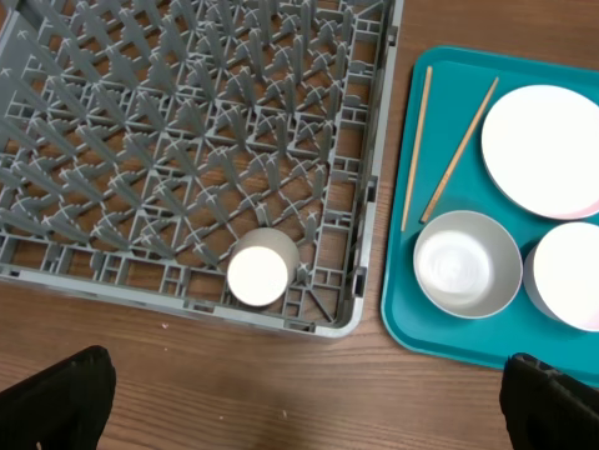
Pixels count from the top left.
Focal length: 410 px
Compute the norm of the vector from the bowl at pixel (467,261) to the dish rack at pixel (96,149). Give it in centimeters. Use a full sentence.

The Euclidean distance from the bowl at pixel (467,261) to the dish rack at pixel (96,149) measures 46.4 cm.

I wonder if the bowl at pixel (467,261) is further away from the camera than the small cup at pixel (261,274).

yep

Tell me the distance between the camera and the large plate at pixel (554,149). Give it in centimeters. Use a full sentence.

The camera is separated from the large plate at pixel (554,149) by 52.0 cm.

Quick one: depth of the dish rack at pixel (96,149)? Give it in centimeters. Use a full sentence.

The image puts the dish rack at pixel (96,149) at a depth of 49.0 cm.

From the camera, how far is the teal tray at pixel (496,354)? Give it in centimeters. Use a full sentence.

Seen from the camera, the teal tray at pixel (496,354) lies at a depth of 45.7 cm.

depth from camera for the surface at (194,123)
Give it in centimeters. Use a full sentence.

The camera sees the surface at (194,123) at a depth of 50.2 cm.

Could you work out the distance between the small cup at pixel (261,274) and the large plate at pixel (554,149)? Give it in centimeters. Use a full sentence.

Between the small cup at pixel (261,274) and the large plate at pixel (554,149), the distance is 42.3 cm.

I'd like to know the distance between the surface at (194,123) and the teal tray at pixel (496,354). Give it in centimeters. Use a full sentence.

A string stretched from the surface at (194,123) to the teal tray at pixel (496,354) would measure 45.0 cm.

